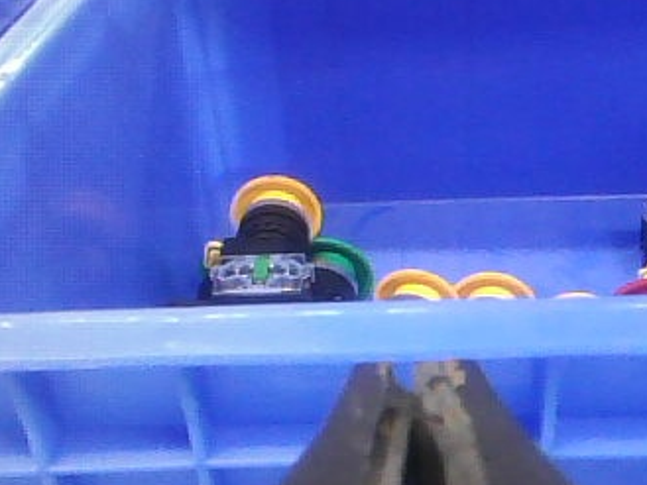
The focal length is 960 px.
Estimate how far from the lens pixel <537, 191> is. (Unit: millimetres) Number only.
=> 502
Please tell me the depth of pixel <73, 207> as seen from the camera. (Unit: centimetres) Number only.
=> 31.9
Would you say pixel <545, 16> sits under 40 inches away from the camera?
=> yes
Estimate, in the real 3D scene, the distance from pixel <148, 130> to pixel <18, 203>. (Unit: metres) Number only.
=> 0.124
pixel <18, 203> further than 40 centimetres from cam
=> no
